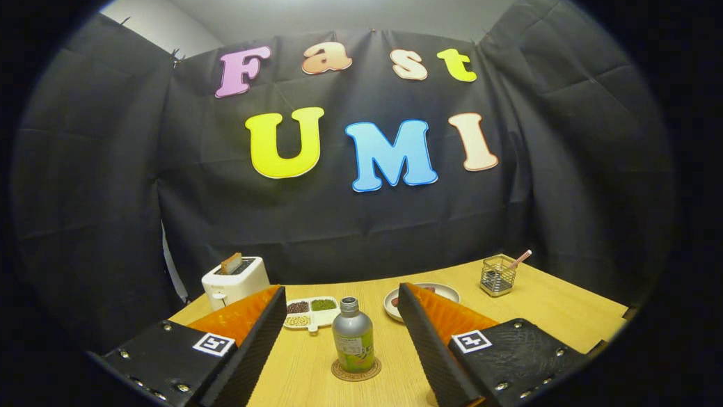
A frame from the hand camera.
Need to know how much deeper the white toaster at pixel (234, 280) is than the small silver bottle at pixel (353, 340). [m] 0.155 meters
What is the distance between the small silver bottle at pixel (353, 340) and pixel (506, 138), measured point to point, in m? 1.089 meters
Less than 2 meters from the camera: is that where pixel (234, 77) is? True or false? true
